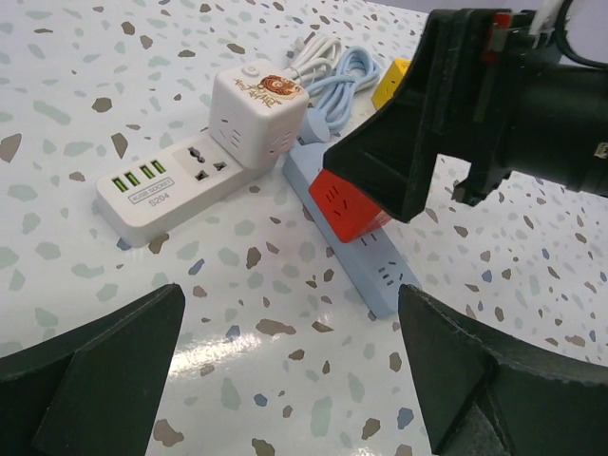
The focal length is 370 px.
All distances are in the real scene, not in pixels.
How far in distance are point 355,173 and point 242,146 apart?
0.103m

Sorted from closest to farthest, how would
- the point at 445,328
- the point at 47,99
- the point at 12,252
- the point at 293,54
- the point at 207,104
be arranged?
1. the point at 445,328
2. the point at 12,252
3. the point at 47,99
4. the point at 207,104
5. the point at 293,54

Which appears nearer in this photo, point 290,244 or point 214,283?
point 214,283

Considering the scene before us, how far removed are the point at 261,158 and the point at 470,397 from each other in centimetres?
24.2

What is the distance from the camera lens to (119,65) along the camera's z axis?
349 mm

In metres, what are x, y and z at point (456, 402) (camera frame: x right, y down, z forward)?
(0.037, 0.043, 0.092)

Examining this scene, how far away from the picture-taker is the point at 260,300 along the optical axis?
0.290 metres

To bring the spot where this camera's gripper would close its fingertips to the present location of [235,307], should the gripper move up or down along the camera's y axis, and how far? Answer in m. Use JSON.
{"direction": "down", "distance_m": 0.033}

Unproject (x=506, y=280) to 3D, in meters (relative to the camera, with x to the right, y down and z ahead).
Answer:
(0.219, 0.055, 0.410)

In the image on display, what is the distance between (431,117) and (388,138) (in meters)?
0.039

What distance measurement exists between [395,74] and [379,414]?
14.35 inches

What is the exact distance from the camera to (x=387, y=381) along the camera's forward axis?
0.298m

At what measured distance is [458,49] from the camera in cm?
14.9

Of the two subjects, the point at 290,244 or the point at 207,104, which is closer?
the point at 290,244

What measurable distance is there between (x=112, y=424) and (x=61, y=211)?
223 mm

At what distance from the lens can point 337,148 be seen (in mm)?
234

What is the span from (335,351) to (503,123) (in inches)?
7.92

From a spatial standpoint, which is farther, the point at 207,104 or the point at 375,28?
the point at 375,28

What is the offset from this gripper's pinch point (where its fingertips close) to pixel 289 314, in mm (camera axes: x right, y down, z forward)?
(-8, 42, 145)

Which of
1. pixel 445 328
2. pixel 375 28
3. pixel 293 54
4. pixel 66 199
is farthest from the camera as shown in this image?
pixel 375 28

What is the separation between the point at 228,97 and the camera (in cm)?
26.8

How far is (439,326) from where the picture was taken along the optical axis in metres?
0.103

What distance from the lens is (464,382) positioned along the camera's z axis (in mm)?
87

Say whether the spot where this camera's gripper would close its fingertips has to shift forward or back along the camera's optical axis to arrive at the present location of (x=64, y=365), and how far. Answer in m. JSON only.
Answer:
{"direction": "back", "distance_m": 0.073}

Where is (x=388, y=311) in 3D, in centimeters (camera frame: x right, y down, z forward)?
(6.4, 6.6, 30.5)

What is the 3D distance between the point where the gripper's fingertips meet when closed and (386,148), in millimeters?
106

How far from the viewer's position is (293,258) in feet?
1.048
